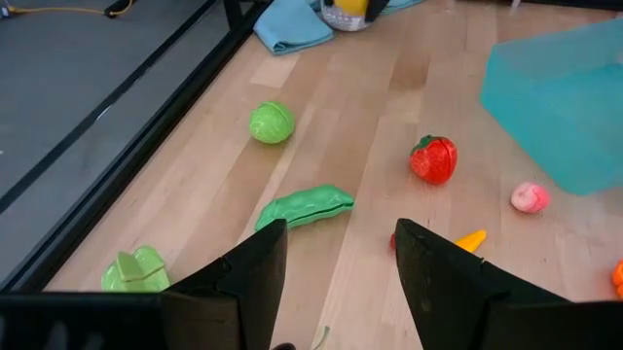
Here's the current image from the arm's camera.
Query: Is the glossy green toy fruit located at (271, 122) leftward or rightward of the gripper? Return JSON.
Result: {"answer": "left"}
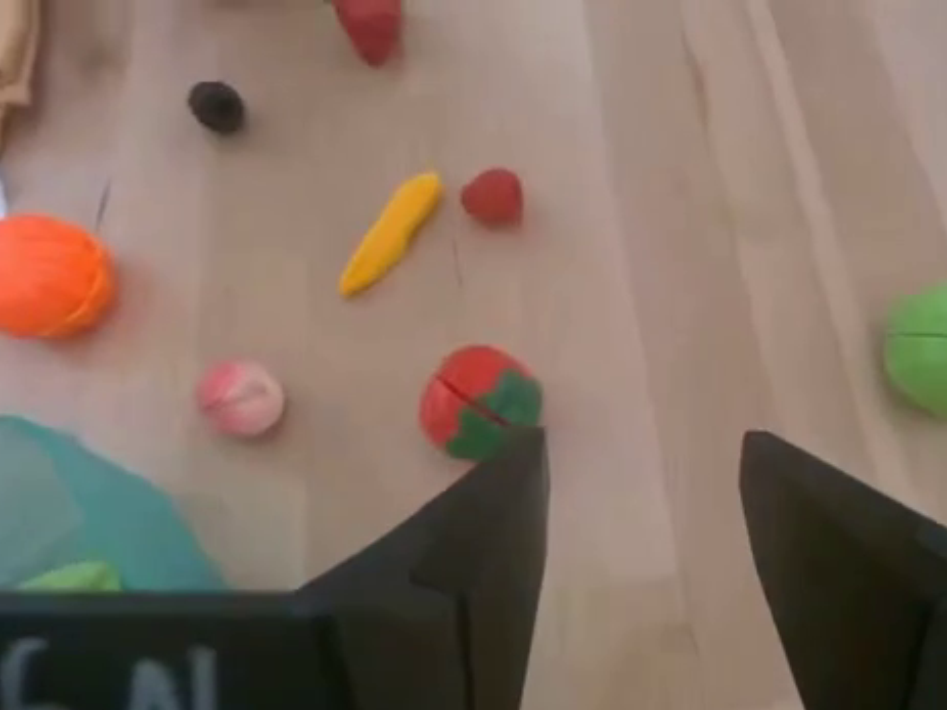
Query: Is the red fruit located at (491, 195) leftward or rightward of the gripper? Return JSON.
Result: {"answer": "left"}
